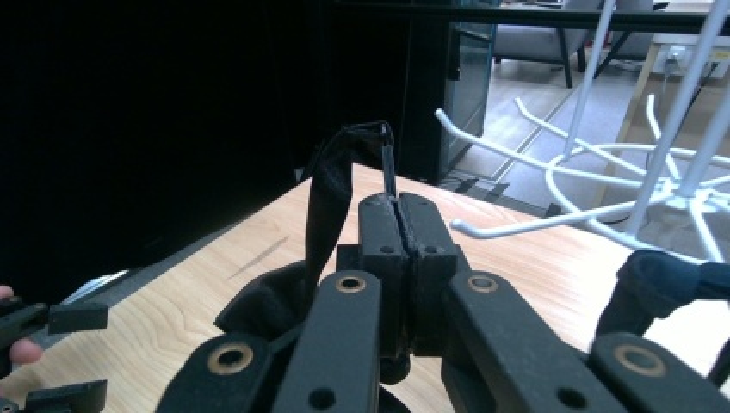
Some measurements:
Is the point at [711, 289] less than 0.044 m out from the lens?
no

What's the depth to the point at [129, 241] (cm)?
That's 107.2 cm.

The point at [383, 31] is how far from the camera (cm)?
It's roughly 122.5 cm from the lens.

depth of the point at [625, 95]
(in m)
2.624 m from the camera.

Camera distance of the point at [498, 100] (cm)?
Roughly 266.0 cm from the viewpoint.

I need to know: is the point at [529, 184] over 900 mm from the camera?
yes

